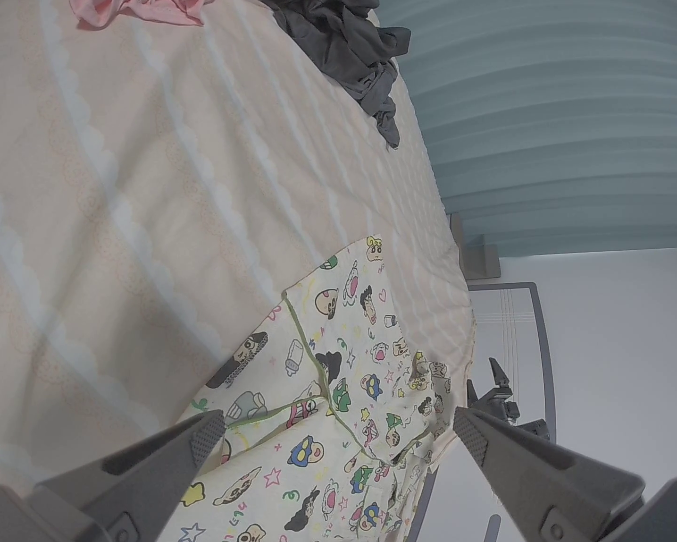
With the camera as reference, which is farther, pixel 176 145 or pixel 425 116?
pixel 425 116

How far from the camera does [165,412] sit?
0.426ft

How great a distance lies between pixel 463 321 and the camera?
775 millimetres

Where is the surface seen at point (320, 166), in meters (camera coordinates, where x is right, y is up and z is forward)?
(-0.024, 0.139, 0.315)

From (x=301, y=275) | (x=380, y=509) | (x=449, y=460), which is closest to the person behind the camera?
(x=301, y=275)

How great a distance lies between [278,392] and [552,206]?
5.730 feet

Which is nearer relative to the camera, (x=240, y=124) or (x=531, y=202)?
(x=240, y=124)

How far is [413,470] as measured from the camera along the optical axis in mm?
437

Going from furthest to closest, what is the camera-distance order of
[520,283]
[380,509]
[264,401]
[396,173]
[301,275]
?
[520,283] > [396,173] > [380,509] > [301,275] > [264,401]

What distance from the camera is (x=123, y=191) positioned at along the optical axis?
0.414ft

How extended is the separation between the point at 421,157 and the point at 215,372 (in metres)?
0.98

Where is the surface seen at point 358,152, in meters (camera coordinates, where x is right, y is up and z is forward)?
(0.036, 0.214, 0.420)

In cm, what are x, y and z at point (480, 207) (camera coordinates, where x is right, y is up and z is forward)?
(90.9, 41.9, 143.1)

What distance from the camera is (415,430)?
0.46 meters

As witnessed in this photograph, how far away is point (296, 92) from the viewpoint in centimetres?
29.2

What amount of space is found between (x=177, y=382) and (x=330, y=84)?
46.9 cm

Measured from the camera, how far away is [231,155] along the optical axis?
20.3 cm

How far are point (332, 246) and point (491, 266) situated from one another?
145.5 centimetres

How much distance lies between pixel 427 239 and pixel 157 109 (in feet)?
2.50

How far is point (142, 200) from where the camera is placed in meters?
0.14

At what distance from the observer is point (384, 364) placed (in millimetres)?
409

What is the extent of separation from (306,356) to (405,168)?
2.011ft
